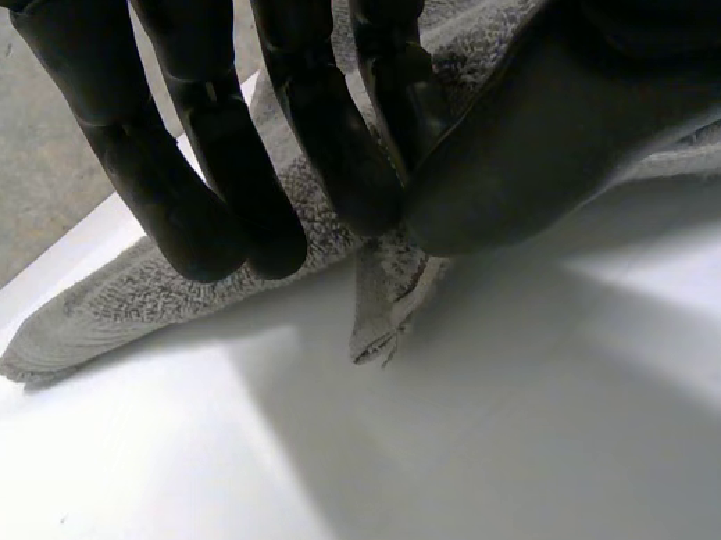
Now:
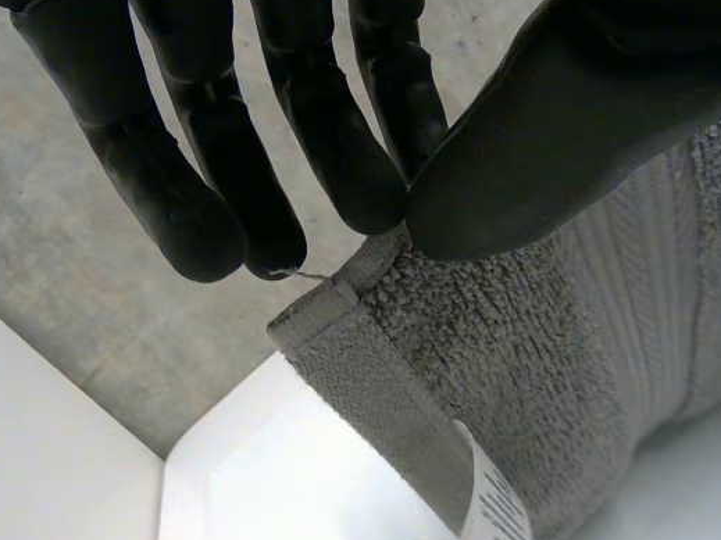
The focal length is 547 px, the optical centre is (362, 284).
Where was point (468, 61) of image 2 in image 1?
out of view
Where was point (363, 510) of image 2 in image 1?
[26, 464]
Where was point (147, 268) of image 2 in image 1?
out of view
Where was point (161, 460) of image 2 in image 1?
out of view
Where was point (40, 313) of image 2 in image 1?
out of view
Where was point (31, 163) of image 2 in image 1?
out of view
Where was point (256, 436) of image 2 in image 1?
out of view
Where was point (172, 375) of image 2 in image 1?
out of view
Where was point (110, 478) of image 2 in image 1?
out of view
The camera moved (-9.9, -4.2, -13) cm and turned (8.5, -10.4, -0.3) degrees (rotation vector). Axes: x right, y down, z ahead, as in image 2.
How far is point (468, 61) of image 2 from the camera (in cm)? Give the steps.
Match in image 1: out of view, so can't triangulate
Estimated depth ≈ 74.1 cm
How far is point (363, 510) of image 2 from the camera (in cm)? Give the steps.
Match in image 1: (26, 464)
Lens distortion: small
Without the rotation = (26, 464) rotated by (-8.5, 10.4, 0.3) degrees = (134, 537)
Shift in x = 134 − 363 = -229 px
Pixels from centre = 134 − 362 = -228 px
Depth = (focal length × move right − pixels from centre × move ahead) ÷ shift = (547 × (-9.9) − (-228) × (-13)) ÷ (-229) = (-5415.3 − 2964) ÷ (-229) = -8379.3 ÷ (-229) = 36.6 cm
